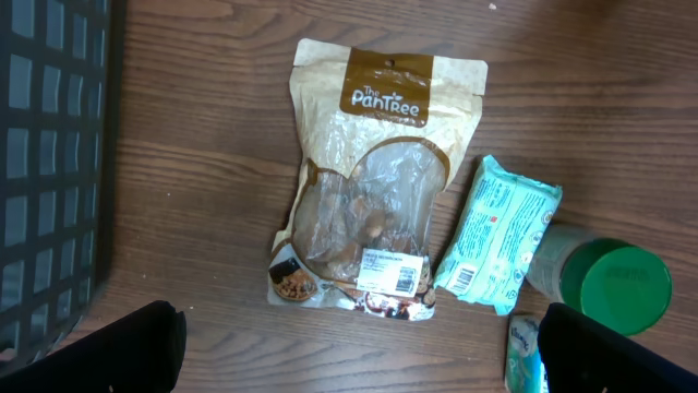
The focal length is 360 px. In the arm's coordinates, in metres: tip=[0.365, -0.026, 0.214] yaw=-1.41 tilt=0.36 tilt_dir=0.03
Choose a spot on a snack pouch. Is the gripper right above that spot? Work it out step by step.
Snack pouch: pixel (388, 107)
Going straight down, the gripper lands at: (338, 215)
Gap right in the picture ≈ 0.038 m
Gap up in the picture ≈ 0.086 m
Picture right, in the arm's axes = (cos(yaw), sin(yaw)) = (cos(-1.41), sin(-1.41)) = (0.160, -0.987)
Picture up, in the arm's axes = (-sin(yaw), cos(yaw)) = (0.987, 0.160)
Move = gap right × picture right + gap up × picture up = 0.038 × (0.160, -0.987) + 0.086 × (0.987, 0.160) = (0.091, -0.024) m
Target = tip + move = (0.365, -0.026) + (0.091, -0.024) = (0.456, -0.050) m
Distance to move = √(0.091² + (-0.024)²) = 0.094 m
Lined up (within 0.02 m)? 0.094 ≥ 0.02, so no
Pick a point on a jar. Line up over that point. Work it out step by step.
Jar: pixel (594, 273)
Going straight down, the gripper lands at: (338, 215)
Gap right in the picture ≈ 0.176 m
Gap up in the picture ≈ -0.032 m
Picture right, in the arm's axes = (cos(yaw), sin(yaw)) = (cos(-1.41), sin(-1.41)) = (0.160, -0.987)
Picture up, in the arm's axes = (-sin(yaw), cos(yaw)) = (0.987, 0.160)
Move = gap right × picture right + gap up × picture up = 0.176 × (0.160, -0.987) + (-0.032) × (0.987, 0.160) = (-0.003, -0.179) m
Target = tip + move = (0.365, -0.026) + (-0.003, -0.179) = (0.362, -0.205) m
Distance to move = √((-0.003)² + (-0.179)²) = 0.179 m
Lined up before the move (within 0.02 m)? 0.179 ≥ 0.02, so no
